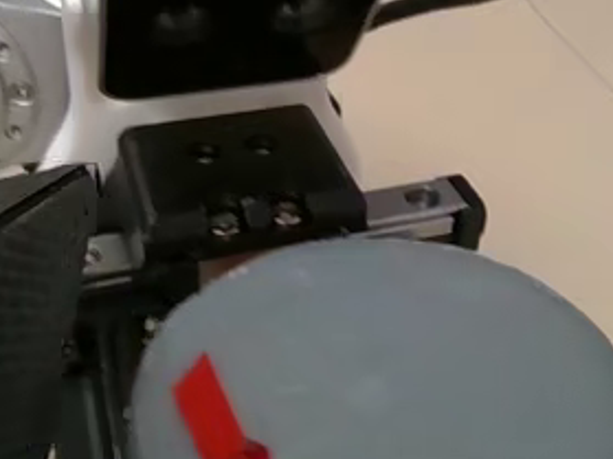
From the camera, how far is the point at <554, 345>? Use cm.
8.5 centimeters
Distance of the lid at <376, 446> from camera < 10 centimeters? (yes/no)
yes
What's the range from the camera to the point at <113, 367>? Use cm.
13.1 centimeters
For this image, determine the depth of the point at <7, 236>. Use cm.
7.6 centimeters
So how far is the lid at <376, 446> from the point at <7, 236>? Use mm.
36 millimeters
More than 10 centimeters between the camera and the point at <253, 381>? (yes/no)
no
